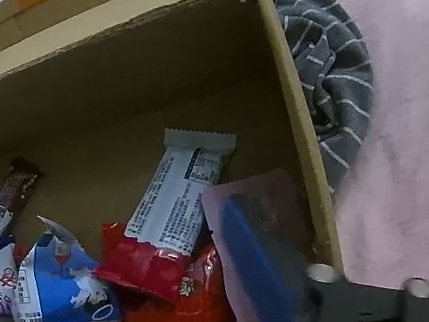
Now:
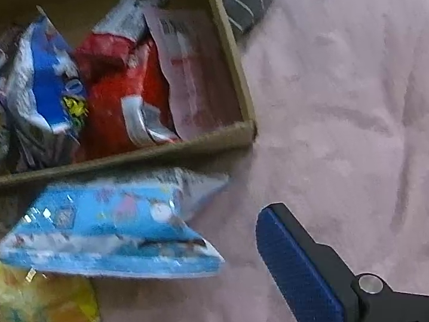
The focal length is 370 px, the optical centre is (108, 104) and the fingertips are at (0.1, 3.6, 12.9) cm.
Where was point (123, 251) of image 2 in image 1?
out of view
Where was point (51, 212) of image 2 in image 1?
out of view
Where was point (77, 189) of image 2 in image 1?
out of view
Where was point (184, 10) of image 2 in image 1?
[258, 175]
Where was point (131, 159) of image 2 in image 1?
out of view
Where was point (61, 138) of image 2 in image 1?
out of view
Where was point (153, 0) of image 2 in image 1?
[213, 162]
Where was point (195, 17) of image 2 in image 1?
[274, 184]
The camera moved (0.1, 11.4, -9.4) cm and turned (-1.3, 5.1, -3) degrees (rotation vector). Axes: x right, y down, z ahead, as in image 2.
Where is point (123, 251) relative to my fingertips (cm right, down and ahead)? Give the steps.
In image 1: out of view, so can't triangulate
Depth ≈ 17.0 cm
Right of the camera ≈ 0.7 cm
Down from the camera ≈ 7.2 cm
Offset = (right, down, depth) - fingertips = (0.7, 7.2, 17.0) - (0.1, 3.6, 12.9) = (0.6, 3.6, 4.1) cm
Between the fingers? no
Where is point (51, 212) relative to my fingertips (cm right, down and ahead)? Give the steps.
In image 1: out of view, so can't triangulate
Depth ≈ 18.9 cm
Right of the camera ≈ -3.1 cm
Down from the camera ≈ 5.8 cm
Offset = (right, down, depth) - fingertips = (-3.1, 5.8, 18.9) - (0.1, 3.6, 12.9) = (-3.2, 2.2, 6.0) cm
Between the fingers? no
